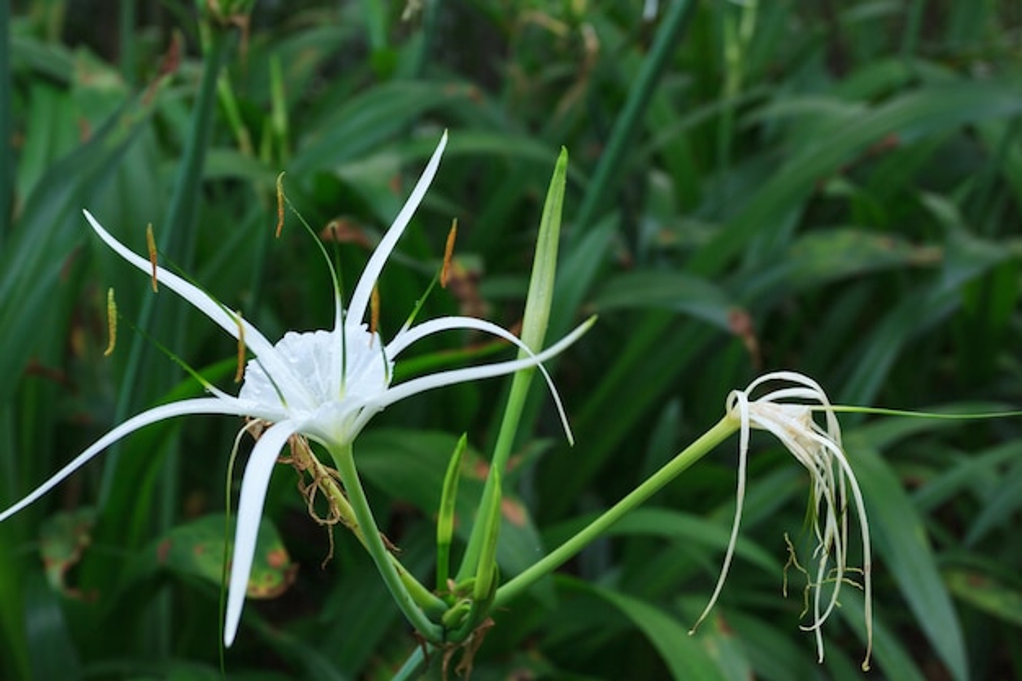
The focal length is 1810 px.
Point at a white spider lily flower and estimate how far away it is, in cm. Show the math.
Pixel: (823, 485)
Opposite edges: (774, 374), (866, 668)
Size in the image = √((866 - 774)² + (668 - 374)²) = 308 px
True size ≈ 9.1 cm
Depth = focal length × true size / size in the image = 1810 × 9.1 / 308 = 53.5 cm
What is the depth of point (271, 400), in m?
0.52
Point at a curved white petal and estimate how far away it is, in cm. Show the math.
Pixel: (477, 369)
Opposite edges: (366, 404), (595, 320)
Size in the image = √((595 - 366)² + (404 - 320)²) = 244 px
True size ≈ 6.7 cm
Depth = focal length × true size / size in the image = 1810 × 6.7 / 244 = 49.7 cm
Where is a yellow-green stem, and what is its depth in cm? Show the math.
Pixel: (617, 511)
Opposite edges: (493, 603), (735, 420)
Size in the image = √((735 - 493)² + (603 - 420)²) = 303 px
True size ≈ 8.8 cm
Depth = focal length × true size / size in the image = 1810 × 8.8 / 303 = 52.6 cm
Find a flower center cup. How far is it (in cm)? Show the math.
Pixel: (322, 381)
Opposite edges: (239, 397), (392, 363)
Size in the image = √((392 - 239)² + (397 - 363)²) = 157 px
True size ≈ 4.5 cm
Depth = focal length × true size / size in the image = 1810 × 4.5 / 157 = 51.9 cm
